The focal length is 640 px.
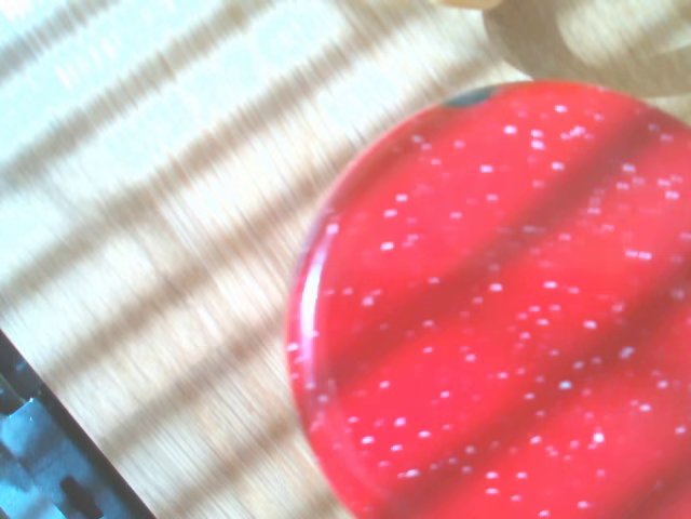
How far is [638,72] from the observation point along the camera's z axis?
19.3cm

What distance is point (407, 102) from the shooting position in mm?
184

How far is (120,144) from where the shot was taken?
17.6 centimetres

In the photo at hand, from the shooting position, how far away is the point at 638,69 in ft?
0.633

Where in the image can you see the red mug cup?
(497, 314)
